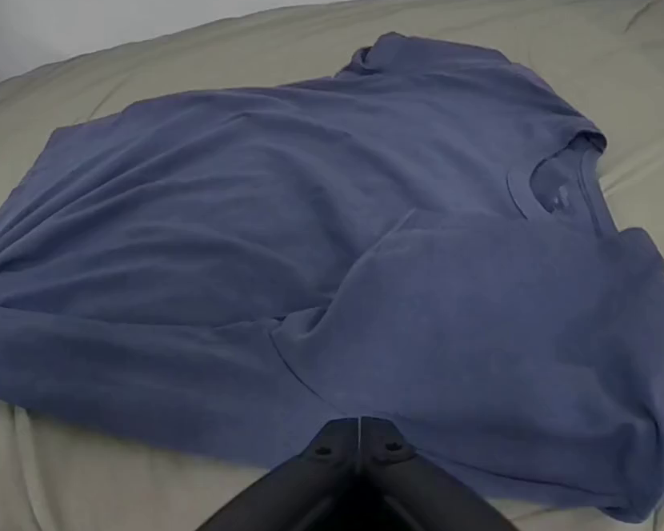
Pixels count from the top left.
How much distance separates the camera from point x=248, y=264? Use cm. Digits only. 30.9
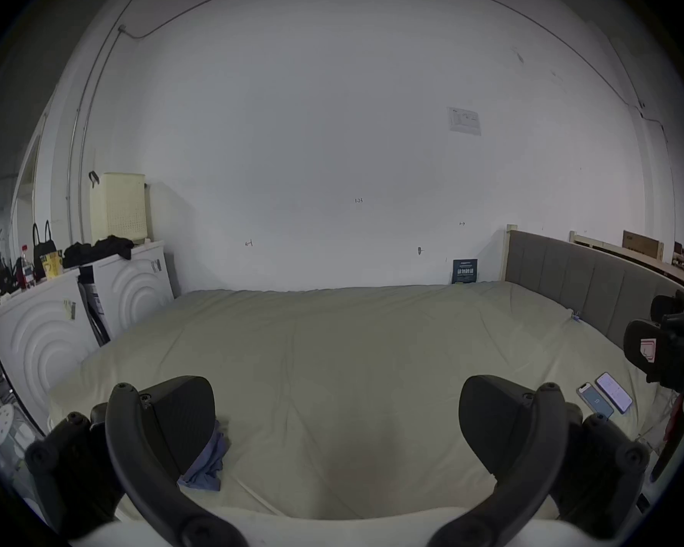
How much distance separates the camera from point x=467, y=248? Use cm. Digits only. 118.2
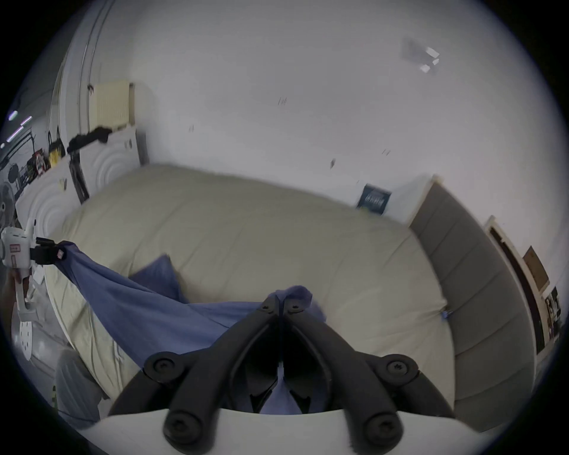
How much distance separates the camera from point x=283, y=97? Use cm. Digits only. 75.2
